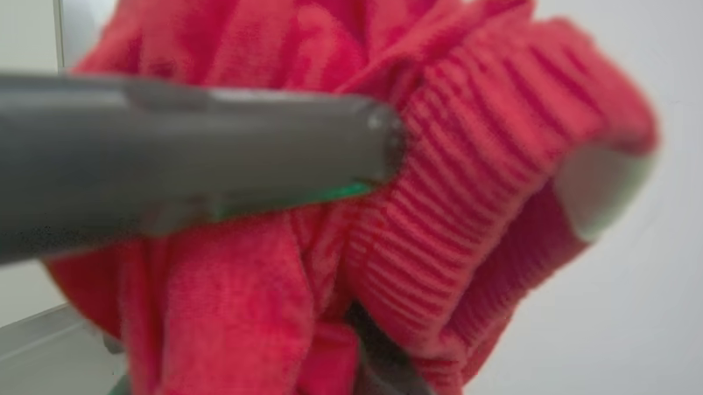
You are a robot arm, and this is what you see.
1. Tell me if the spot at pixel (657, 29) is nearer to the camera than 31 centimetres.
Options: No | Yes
No
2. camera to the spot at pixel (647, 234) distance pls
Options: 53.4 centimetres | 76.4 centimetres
53.4 centimetres
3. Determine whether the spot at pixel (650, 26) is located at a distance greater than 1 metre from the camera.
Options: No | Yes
No
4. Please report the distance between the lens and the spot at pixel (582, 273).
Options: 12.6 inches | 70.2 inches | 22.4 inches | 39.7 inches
22.4 inches
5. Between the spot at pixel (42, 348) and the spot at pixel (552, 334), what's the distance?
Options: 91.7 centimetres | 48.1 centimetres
91.7 centimetres
